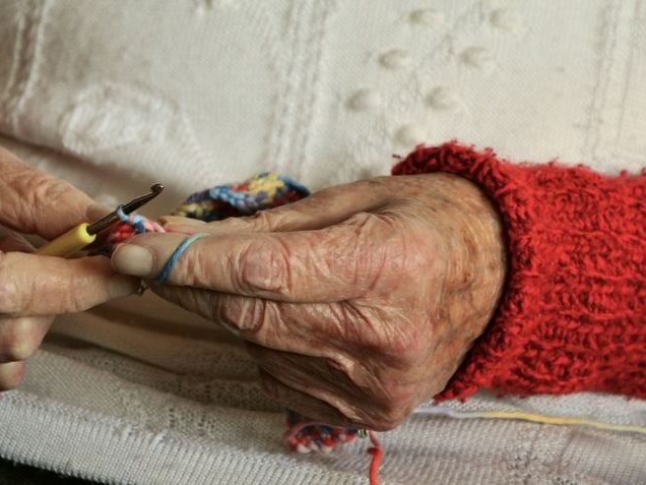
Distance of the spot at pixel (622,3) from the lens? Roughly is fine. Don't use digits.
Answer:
Fifty centimetres
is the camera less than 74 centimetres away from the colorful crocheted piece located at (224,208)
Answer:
Yes
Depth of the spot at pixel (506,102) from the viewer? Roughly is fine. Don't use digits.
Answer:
Forty-nine centimetres
